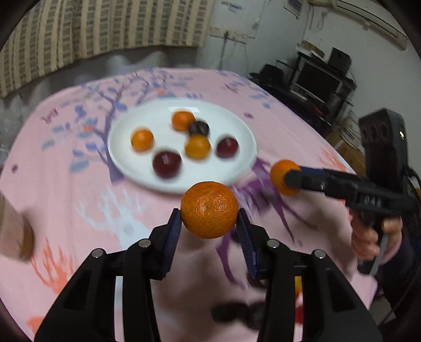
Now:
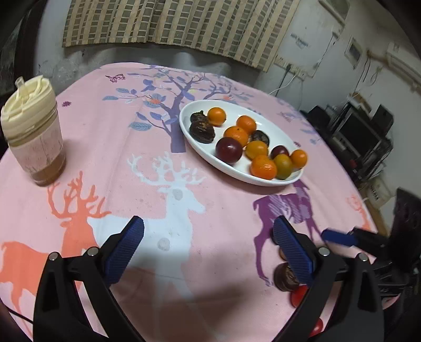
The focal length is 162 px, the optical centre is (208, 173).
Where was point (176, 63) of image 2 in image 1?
[110, 69]
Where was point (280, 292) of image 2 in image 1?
[259, 290]
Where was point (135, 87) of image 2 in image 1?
[68, 120]
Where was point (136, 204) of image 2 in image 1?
hidden
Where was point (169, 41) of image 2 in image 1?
[96, 51]
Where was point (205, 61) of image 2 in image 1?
[138, 56]
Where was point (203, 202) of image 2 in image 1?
hidden
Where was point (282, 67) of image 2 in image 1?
[219, 37]
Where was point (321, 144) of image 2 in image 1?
[277, 105]
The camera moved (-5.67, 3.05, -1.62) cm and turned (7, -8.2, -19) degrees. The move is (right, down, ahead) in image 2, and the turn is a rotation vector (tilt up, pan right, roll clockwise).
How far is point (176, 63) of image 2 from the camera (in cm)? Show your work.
Same point in image 1: (110, 69)
Lens distortion: too large to triangulate
Depth by eye ≈ 85.3 cm
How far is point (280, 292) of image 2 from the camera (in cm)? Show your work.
Same point in image 1: (259, 290)
Lens distortion: too large to triangulate
Depth by eye ≈ 13.9 cm
